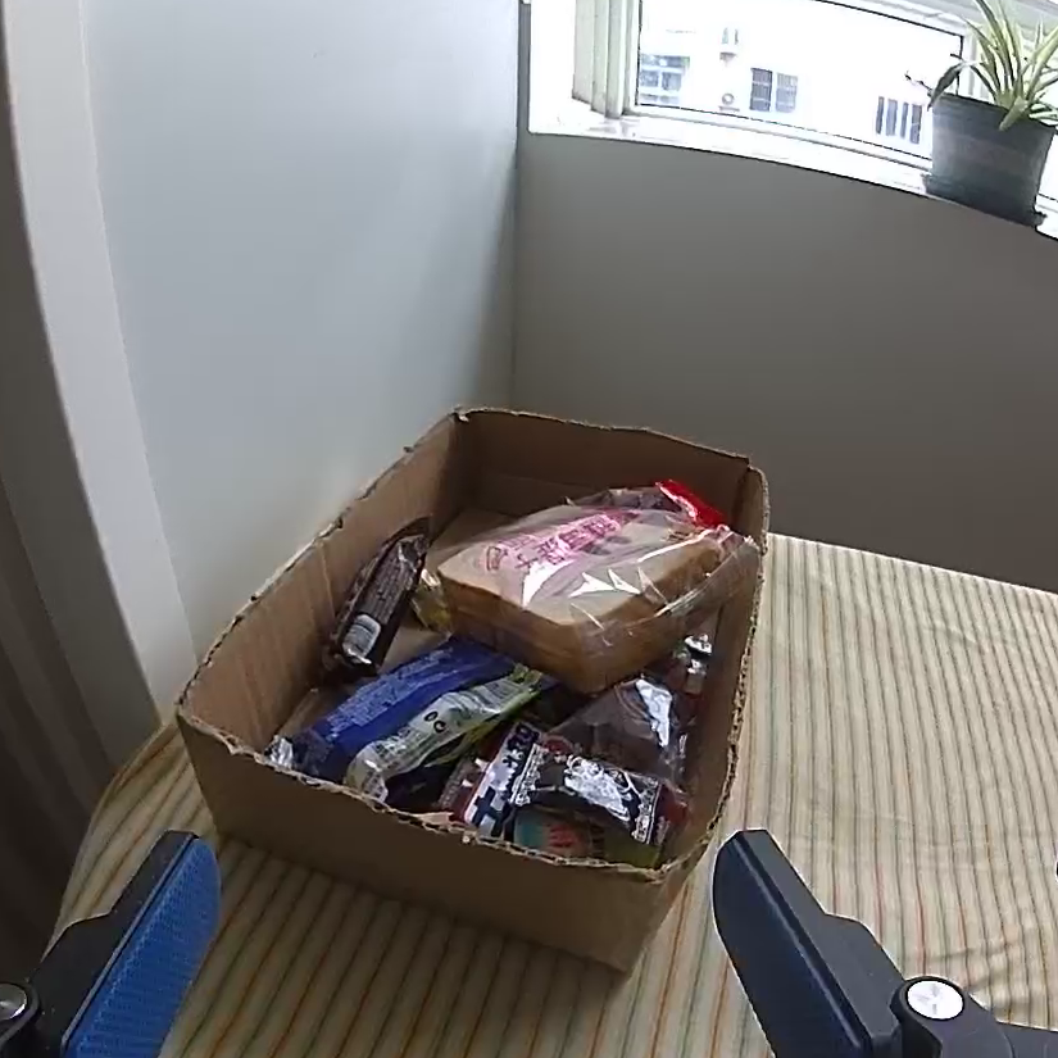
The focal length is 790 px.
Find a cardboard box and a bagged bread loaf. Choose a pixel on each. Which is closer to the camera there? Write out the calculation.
Cardboard box: at (431, 880), depth: about 22.5 cm
Bagged bread loaf: at (582, 587), depth: about 28.5 cm
Compare the depths: 22.5 < 28.5
Closer: cardboard box
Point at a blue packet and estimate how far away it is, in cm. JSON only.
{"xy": [403, 714], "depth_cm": 27.2}
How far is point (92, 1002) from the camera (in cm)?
7.3
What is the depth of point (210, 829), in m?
0.27
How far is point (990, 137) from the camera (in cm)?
53.2
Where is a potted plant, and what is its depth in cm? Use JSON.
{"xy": [988, 136], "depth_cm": 53.3}
